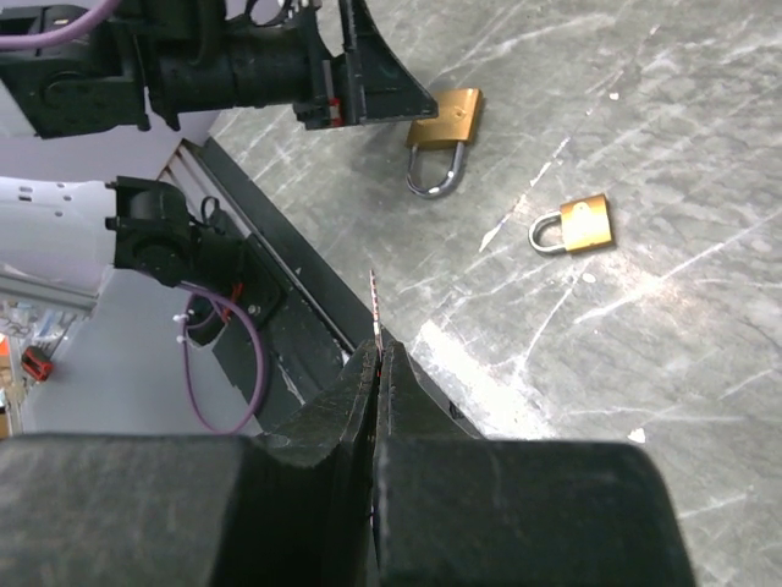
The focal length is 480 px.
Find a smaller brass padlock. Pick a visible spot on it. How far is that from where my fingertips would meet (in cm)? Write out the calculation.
Where the fingertips would meet: at (382, 350), depth ≈ 14.9 cm
Smaller brass padlock: at (584, 219), depth ≈ 33.4 cm
Forward = object depth - fingertip depth = 33.4 - 14.9 = 18.5 cm
Right of the fingertips ≈ 13.4 cm
Down from the fingertips ≈ -6.8 cm
Distance = √(forward² + right² + down²) = √(18.5² + 13.4² + (-6.8)²) = 23.8 cm
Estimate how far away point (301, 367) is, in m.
0.465
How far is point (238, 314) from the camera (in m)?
0.518
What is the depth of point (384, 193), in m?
0.467
